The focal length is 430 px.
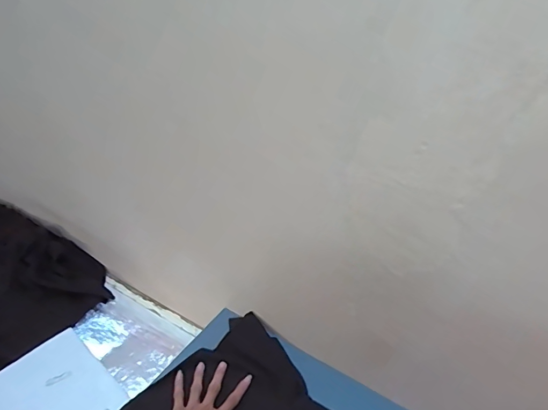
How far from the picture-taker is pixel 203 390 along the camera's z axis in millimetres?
716

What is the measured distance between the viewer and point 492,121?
0.402 meters

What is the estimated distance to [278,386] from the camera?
2.465ft

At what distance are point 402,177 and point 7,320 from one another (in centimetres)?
98.1

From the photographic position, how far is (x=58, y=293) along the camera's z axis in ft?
3.354

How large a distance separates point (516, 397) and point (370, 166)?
45.9 cm

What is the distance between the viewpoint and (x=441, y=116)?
42.9cm

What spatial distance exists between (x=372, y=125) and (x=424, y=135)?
61mm

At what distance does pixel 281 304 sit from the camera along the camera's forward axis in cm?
80.0

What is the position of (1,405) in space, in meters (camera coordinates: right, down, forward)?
(-0.520, 0.387, 0.827)

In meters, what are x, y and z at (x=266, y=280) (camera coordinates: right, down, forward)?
(-0.012, 0.142, 0.790)

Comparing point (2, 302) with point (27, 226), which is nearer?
point (2, 302)

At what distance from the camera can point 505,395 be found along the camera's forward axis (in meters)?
0.641

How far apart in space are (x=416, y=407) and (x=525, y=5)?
2.083 feet

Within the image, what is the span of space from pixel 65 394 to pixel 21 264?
0.413 meters

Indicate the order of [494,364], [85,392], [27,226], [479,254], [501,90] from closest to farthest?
1. [501,90]
2. [479,254]
3. [494,364]
4. [85,392]
5. [27,226]

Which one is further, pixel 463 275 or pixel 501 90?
pixel 463 275

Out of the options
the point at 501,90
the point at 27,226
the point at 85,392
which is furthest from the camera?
the point at 27,226

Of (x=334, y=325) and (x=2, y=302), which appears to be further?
(x=2, y=302)

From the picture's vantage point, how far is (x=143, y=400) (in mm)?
708

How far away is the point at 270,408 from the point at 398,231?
0.404 metres

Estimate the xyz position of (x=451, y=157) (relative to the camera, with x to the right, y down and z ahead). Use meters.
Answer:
(0.186, -0.048, 0.441)

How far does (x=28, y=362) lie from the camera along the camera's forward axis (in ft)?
2.954
